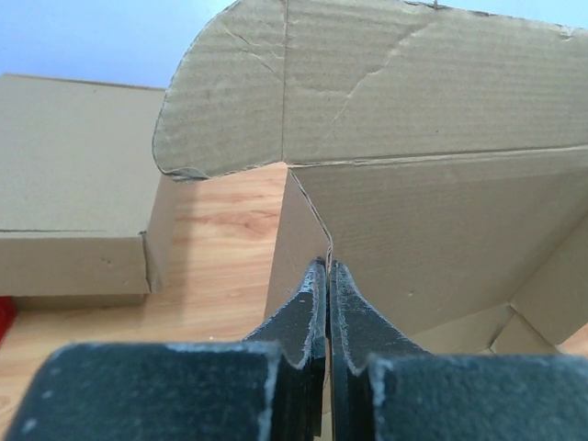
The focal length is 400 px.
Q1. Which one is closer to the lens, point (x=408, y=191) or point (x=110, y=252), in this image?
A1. point (x=408, y=191)

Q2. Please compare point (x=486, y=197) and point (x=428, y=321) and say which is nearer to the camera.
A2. point (x=486, y=197)

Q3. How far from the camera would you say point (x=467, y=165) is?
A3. 178 millimeters

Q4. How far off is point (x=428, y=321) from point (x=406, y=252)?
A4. 104 millimeters

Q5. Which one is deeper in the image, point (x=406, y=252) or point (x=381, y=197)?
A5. point (x=406, y=252)

